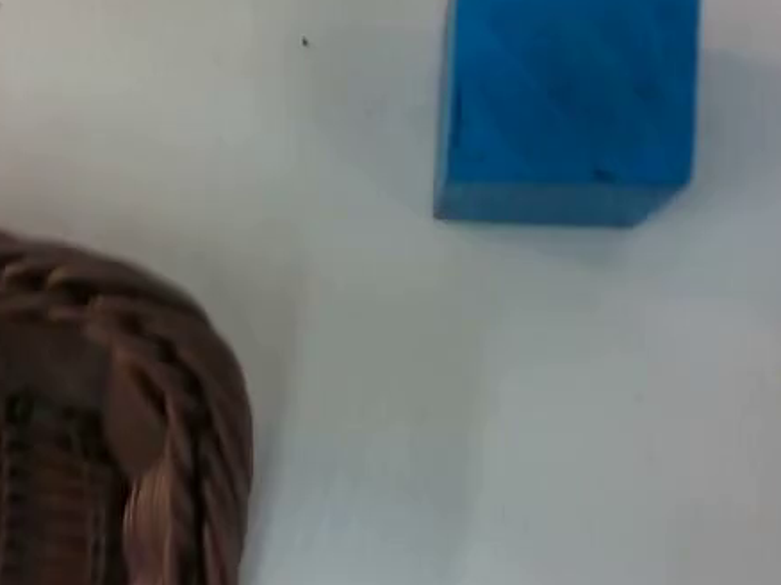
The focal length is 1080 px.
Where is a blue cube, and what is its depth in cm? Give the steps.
Pixel: (566, 129)
Opposite edges: (444, 75), (696, 87)
Size in the image = √((696 − 444)² + (87 − 75)²) = 252 px
Actual size ≈ 4.9 cm
Distance from the camera = focal length × actual size / size in the image = 1080 × 4.9 / 252 = 21.0 cm
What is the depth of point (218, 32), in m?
0.270
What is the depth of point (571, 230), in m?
0.264
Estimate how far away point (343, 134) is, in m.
0.267
